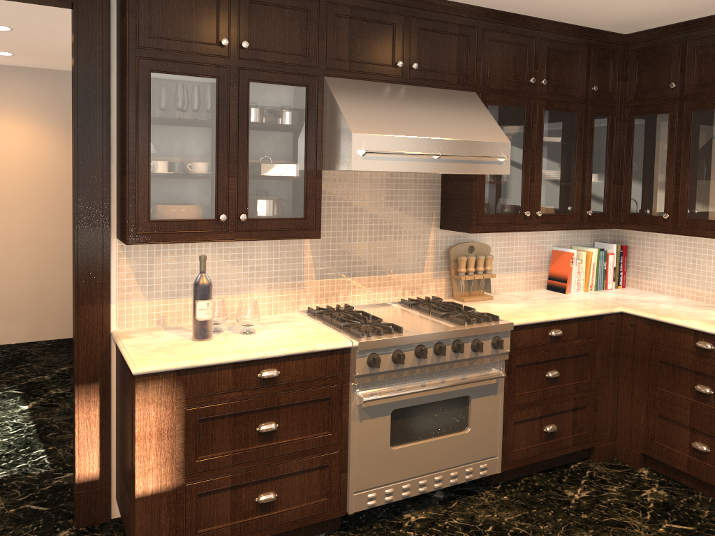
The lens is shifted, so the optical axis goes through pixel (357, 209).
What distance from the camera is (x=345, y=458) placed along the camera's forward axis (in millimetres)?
2811

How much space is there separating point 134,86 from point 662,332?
118 inches

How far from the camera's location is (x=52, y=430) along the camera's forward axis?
3899 millimetres

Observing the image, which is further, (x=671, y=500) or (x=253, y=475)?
(x=671, y=500)

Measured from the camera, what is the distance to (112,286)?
2.86 metres

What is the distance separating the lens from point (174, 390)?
241cm

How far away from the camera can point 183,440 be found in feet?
8.03

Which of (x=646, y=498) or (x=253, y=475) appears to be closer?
(x=253, y=475)

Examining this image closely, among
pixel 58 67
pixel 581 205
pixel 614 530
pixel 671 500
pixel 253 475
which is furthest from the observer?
pixel 58 67

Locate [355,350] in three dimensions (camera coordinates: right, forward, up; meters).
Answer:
(-0.01, 2.74, -0.62)

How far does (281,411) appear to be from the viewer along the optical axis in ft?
8.71

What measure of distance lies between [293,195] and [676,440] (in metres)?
2.48

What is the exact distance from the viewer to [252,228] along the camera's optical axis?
9.35 feet

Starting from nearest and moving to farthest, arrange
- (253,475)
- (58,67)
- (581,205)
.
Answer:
(253,475)
(581,205)
(58,67)

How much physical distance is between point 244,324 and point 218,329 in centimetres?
19

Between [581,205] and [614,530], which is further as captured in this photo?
[581,205]

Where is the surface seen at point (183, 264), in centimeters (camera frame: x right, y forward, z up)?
(-85, 301, -27)

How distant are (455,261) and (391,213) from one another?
20.5 inches

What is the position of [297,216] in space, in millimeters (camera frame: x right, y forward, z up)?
(-290, 2963, -30)

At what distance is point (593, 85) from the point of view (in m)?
3.86

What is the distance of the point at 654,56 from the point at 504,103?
1.08m

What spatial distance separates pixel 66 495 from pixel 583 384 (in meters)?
2.84

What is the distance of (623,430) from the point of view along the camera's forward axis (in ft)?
11.9
